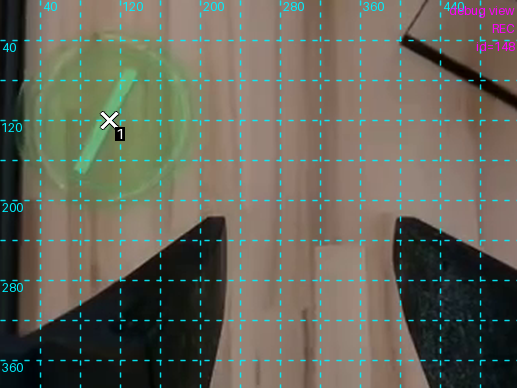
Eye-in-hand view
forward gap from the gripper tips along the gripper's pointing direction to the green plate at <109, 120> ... 32.4cm
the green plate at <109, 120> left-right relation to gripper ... left
